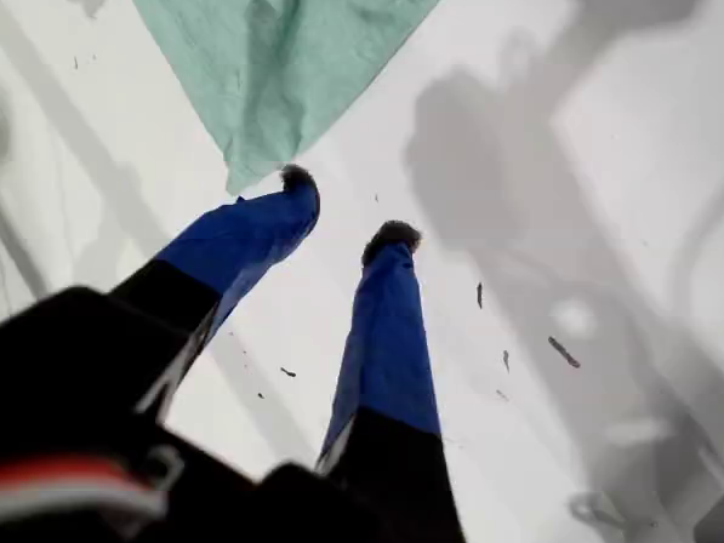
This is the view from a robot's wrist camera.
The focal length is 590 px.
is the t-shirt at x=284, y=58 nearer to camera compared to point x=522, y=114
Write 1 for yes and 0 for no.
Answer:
0
